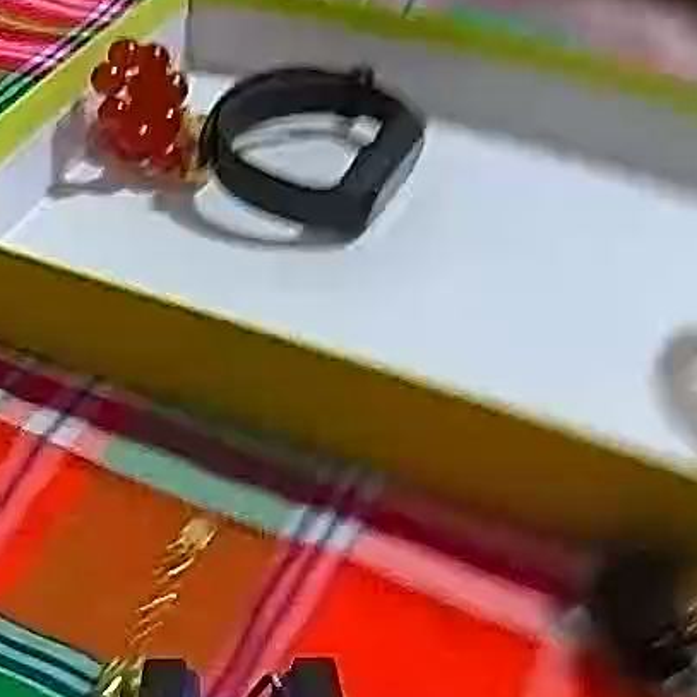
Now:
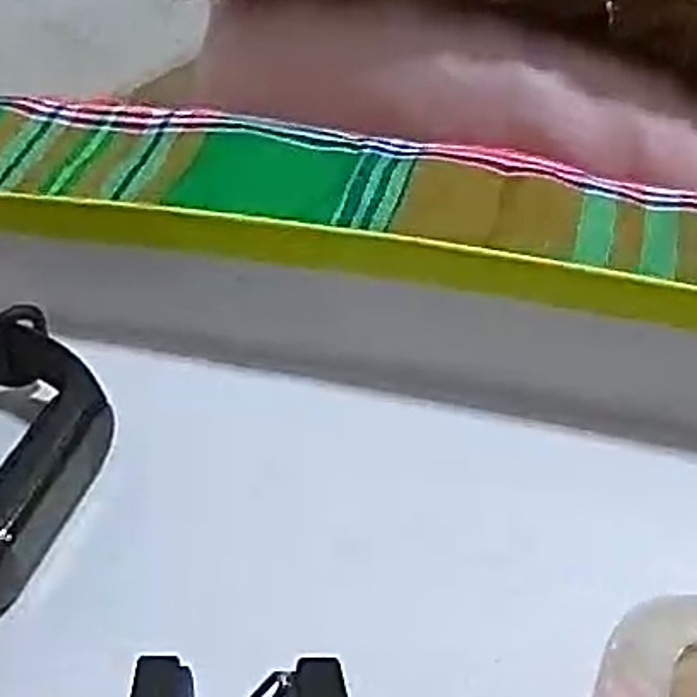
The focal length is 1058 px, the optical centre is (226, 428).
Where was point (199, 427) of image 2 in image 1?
[472, 164]
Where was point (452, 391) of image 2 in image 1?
[632, 169]
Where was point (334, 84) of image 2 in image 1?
[507, 10]
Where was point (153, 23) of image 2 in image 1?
out of view
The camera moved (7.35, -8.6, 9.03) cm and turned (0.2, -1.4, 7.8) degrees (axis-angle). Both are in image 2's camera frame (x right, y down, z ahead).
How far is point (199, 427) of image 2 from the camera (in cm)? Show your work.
In image 1: (472, 164)
Lens distortion: too large to triangulate
Depth: about 20.6 cm
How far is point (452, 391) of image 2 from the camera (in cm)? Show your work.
In image 1: (632, 169)
Lens distortion: too large to triangulate
Depth: about 20.1 cm
